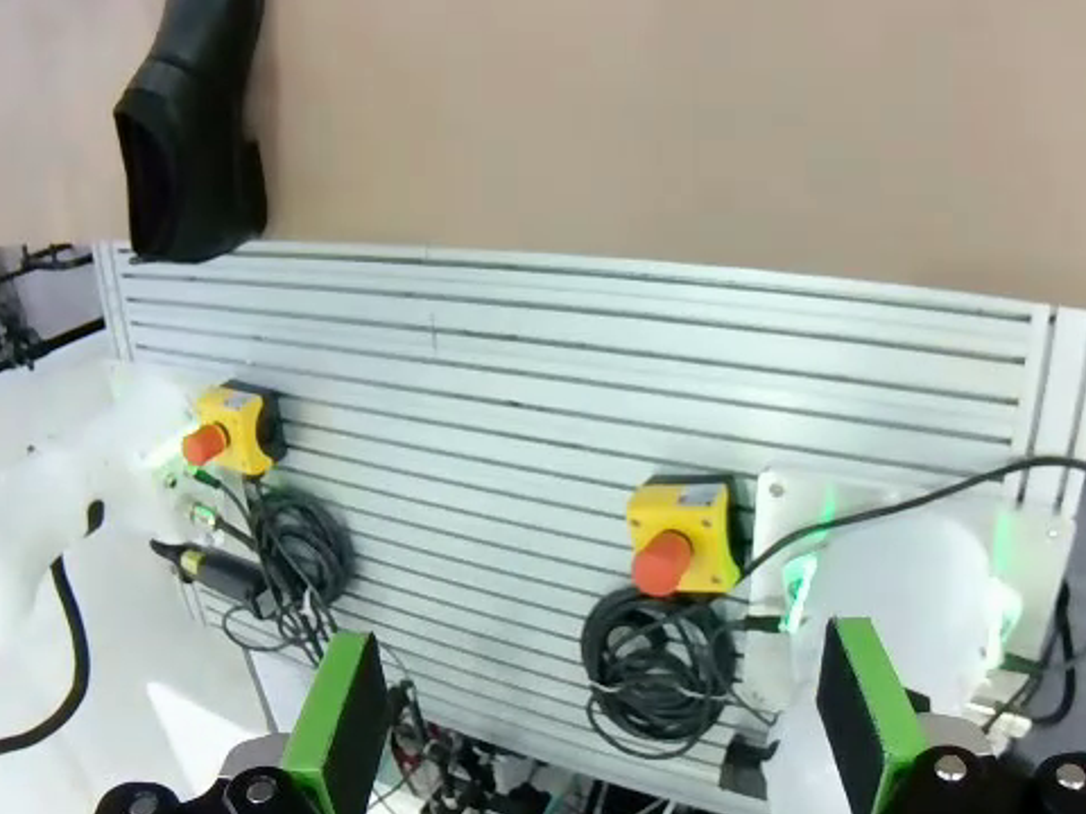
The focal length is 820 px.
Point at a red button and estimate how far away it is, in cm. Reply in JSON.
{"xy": [659, 568], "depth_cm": 56.9}
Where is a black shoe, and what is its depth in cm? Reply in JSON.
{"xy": [195, 172], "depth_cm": 46.2}
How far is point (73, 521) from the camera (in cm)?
73.8
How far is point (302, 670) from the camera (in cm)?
100.6
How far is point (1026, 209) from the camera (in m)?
0.347
